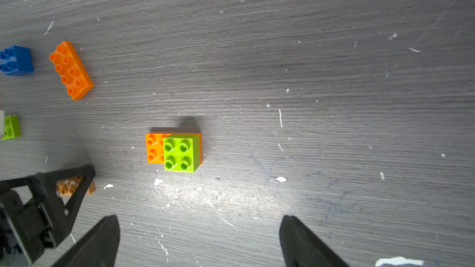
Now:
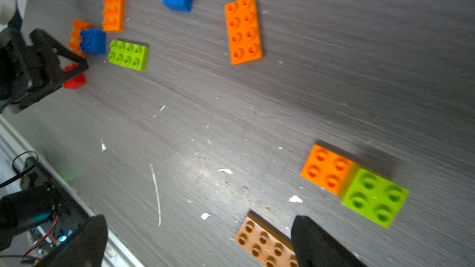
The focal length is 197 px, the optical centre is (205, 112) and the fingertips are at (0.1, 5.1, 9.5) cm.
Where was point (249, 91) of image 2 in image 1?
[96, 113]
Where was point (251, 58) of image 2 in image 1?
[82, 89]
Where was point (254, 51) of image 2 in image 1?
[80, 83]
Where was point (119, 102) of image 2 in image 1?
[14, 172]
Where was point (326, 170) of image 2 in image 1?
[159, 148]
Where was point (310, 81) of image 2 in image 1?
[128, 87]
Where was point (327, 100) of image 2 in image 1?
[144, 96]
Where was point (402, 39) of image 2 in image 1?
[164, 32]
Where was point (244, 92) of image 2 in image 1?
[94, 116]
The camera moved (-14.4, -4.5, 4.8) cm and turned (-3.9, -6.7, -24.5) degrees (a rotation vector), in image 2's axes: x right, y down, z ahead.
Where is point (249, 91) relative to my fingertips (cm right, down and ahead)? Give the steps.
In image 1: (96, 113)
Lens distortion: small
Without the rotation = (96, 113) rotated by (3.9, 6.7, 24.5) degrees = (134, 62)
Disparity in x = 134 − 249 = -115 px
Pixels from centre = 134 − 205 = -71 px
Depth = (focal length × move right − pixels from centre × move ahead) ÷ disparity = (197 × (-14.4) − (-71) × 4.8) ÷ (-115) = (-2836.8 − (-340.8)) ÷ (-115) = -2496 ÷ (-115) = 21.7 cm
Right of the camera = (x − centre x) × depth ÷ focal length = (249 − 205) × 21.7 ÷ 197 = 4.8 cm
Down from the camera = (y − centre y) × depth ÷ focal length = (91 − 112) × 21.7 ÷ 197 = -2.3 cm
Offset = (right, down, depth) − fingertips = (4.8, -2.3, 21.7) − (0.1, 5.1, 9.5) = (4.7, -7.4, 12.2) cm
Is that point where the fingertips would close? no
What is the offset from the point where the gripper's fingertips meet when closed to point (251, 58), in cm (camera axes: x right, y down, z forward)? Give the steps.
In image 1: (82, 89)
Lens distortion: small
Without the rotation = (82, 89) rotated by (3.9, 6.7, 24.5) degrees = (131, 35)
Disparity in x = 131 − 251 = -120 px
Pixels from centre = 131 − 205 = -74 px
Depth = (focal length × move right − pixels from centre × move ahead) ÷ disparity = (197 × (-14.4) − (-74) × 4.8) ÷ (-120) = (-2836.8 − (-355.2)) ÷ (-120) = -2481.6 ÷ (-120) = 20.7 cm
Right of the camera ≈ 4.8 cm
Down from the camera ≈ -5.3 cm
Offset = (right, down, depth) − fingertips = (4.8, -5.3, 20.7) − (0.1, 5.1, 9.5) = (4.7, -10.4, 11.2) cm
Is that point where the fingertips would close? no
